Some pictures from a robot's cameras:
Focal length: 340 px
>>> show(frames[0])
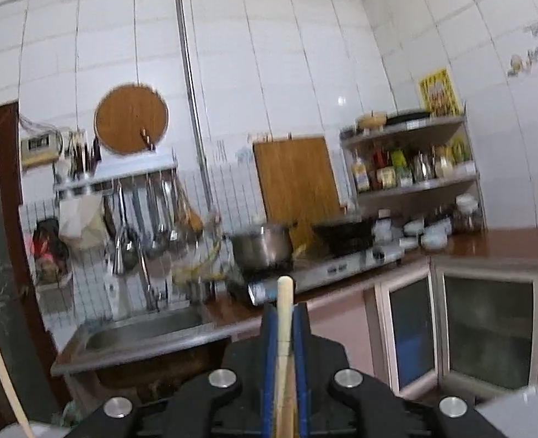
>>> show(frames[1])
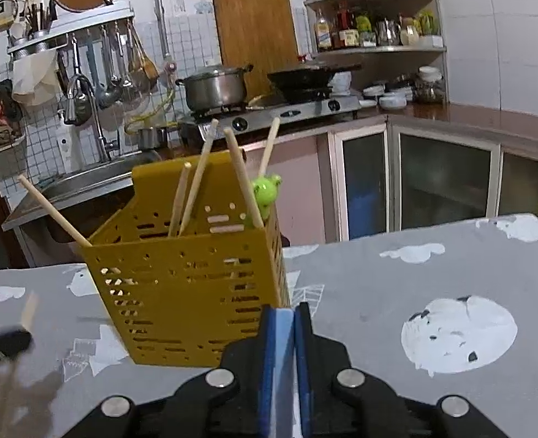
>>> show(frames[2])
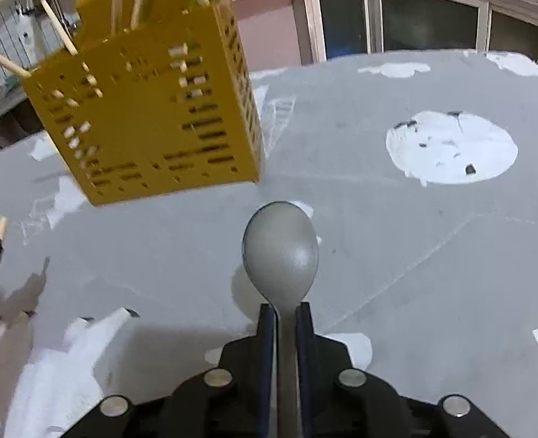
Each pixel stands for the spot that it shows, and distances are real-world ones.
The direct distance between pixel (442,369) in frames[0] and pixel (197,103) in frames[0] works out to 1.79 m.
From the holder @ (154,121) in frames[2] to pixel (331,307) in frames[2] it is 0.16 m.
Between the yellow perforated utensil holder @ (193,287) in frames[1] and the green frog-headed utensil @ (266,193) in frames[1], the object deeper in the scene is the yellow perforated utensil holder.
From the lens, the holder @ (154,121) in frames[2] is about 0.21 m away.
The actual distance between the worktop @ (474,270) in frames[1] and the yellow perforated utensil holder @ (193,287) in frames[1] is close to 0.30 m.
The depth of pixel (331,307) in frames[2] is 0.17 m.
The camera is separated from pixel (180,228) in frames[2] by 0.23 m.
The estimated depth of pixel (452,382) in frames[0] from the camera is 1.30 m.
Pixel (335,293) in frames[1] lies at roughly 0.34 m from the camera.
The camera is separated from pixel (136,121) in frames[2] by 0.21 m.
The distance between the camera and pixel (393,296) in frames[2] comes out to 0.16 m.
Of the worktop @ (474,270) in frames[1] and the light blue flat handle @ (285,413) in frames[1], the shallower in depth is the light blue flat handle.
